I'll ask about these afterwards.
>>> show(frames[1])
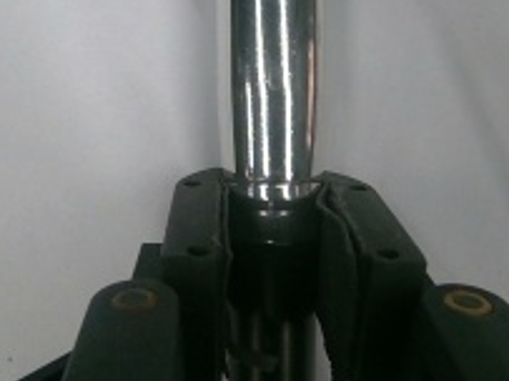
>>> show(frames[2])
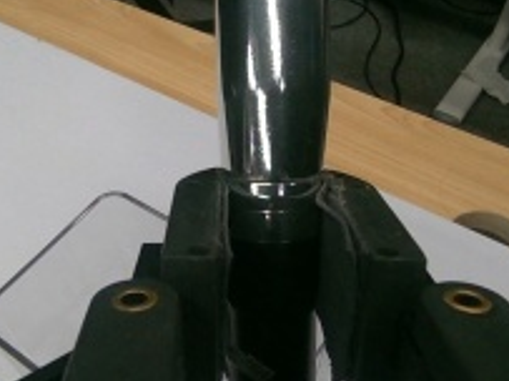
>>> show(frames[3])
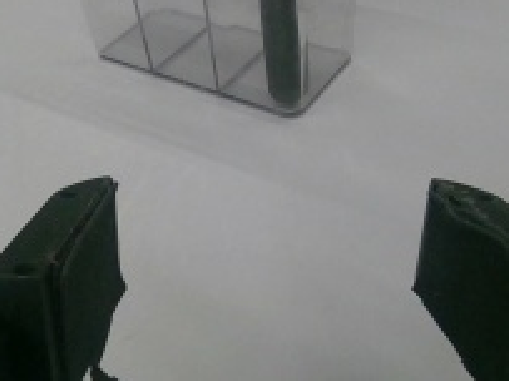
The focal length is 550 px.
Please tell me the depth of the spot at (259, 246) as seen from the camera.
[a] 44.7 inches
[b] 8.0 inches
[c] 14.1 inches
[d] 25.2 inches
b

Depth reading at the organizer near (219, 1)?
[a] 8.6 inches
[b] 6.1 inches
a

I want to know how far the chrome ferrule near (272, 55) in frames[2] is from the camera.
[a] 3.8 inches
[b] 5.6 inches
a

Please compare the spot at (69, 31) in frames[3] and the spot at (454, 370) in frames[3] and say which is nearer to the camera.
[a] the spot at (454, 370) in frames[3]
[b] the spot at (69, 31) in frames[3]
a

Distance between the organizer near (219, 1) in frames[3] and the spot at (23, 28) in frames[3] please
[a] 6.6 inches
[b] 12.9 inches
a

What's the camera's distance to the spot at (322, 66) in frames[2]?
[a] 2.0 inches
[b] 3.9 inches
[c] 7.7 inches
b

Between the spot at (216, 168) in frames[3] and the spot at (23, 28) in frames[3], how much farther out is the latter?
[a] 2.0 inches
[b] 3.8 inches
b

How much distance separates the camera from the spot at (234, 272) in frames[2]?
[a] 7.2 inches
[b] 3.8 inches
b

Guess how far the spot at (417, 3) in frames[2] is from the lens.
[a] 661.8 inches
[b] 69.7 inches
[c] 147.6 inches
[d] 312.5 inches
b

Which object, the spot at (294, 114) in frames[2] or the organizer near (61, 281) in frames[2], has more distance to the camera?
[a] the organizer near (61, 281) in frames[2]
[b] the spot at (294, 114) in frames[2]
a

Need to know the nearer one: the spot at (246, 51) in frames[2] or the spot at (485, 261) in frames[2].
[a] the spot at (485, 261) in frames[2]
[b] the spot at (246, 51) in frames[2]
b

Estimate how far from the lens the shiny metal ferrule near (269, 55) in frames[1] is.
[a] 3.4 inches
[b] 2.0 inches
a

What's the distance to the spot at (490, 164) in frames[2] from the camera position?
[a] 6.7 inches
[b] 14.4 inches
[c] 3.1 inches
b

